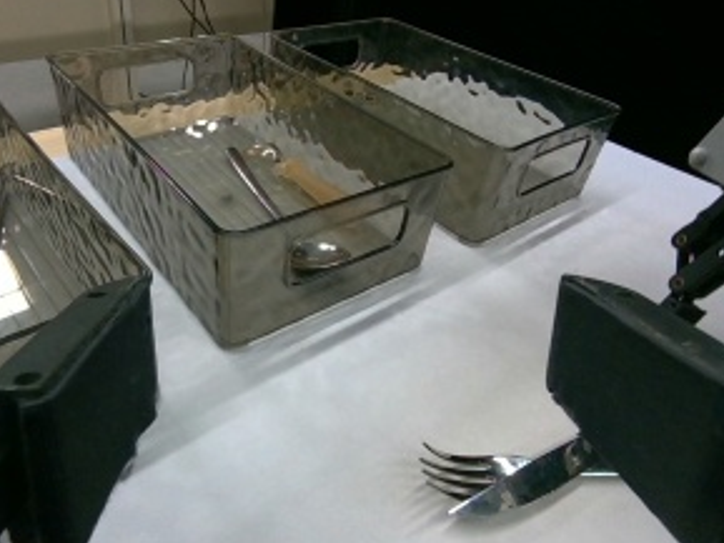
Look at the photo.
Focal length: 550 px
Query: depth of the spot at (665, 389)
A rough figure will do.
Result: Approx. 7 centimeters
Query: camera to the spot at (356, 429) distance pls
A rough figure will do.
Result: Approx. 26 centimeters
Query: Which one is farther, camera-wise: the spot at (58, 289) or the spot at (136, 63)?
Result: The spot at (136, 63)
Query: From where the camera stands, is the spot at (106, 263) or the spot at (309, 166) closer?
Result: The spot at (106, 263)
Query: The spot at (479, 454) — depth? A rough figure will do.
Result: Approx. 26 centimeters
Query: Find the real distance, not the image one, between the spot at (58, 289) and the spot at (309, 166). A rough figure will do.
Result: Approx. 21 centimeters
